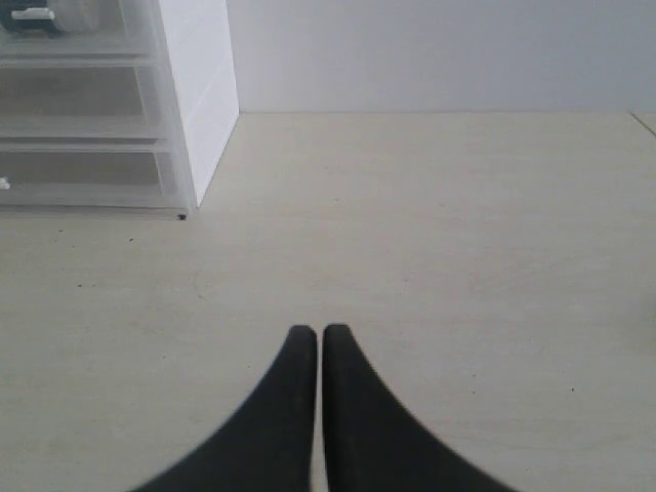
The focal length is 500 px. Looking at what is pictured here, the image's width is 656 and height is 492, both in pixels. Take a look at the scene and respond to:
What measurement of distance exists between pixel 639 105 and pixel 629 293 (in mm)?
370

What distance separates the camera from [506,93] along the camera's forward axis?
0.646 meters

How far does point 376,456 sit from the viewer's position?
2.64 inches

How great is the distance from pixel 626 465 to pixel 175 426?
25.3 cm

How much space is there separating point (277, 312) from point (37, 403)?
0.161 meters

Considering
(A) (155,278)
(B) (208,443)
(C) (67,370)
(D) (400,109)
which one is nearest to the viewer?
(B) (208,443)

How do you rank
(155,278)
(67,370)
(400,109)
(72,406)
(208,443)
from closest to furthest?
(208,443) < (72,406) < (67,370) < (155,278) < (400,109)

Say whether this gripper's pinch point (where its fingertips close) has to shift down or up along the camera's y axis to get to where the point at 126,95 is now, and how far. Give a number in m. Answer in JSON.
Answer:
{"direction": "up", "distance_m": 0.141}

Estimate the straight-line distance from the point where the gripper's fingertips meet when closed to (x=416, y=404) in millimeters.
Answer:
211

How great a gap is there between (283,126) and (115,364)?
0.384 metres

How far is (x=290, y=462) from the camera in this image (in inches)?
2.57

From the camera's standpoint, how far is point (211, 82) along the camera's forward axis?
53.3 centimetres

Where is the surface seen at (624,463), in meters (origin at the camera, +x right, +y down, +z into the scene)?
(0.162, 0.130, 0.277)

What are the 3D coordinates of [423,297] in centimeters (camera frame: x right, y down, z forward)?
(7.4, 5.5, 38.4)

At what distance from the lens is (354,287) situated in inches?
15.56

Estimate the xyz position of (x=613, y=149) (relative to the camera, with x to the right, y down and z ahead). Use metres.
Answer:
(0.323, -0.086, 0.574)

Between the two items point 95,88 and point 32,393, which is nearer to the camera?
point 32,393

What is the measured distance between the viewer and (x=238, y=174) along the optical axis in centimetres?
54.5

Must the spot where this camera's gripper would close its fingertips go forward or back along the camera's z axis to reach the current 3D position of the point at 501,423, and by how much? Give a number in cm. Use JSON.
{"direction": "forward", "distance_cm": 17.7}

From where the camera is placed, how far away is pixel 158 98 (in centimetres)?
42.5

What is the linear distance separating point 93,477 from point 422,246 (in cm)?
28.8

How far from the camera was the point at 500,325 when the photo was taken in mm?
360

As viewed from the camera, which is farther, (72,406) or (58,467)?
(72,406)

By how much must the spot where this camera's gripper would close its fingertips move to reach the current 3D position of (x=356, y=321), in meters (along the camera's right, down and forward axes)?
(0.022, 0.038, 0.246)

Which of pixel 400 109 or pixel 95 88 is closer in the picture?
pixel 95 88

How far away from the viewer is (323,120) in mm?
658

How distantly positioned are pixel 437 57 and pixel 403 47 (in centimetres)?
4.4
